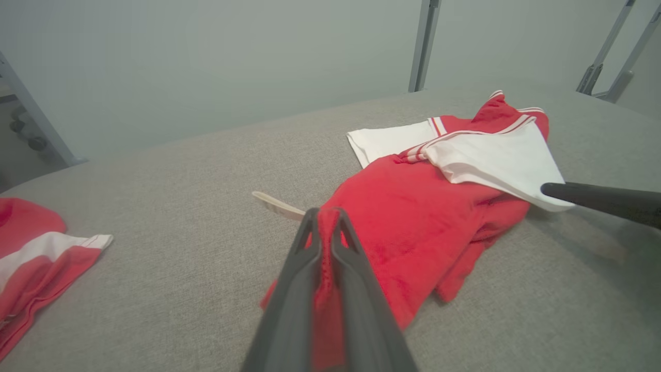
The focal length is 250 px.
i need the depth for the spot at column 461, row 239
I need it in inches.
6.6in.

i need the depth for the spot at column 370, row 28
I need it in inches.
25.8in.

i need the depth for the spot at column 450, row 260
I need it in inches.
6.2in.

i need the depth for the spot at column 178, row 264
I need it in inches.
7.9in.

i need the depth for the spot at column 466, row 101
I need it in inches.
18.0in.

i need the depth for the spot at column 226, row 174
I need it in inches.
11.3in.

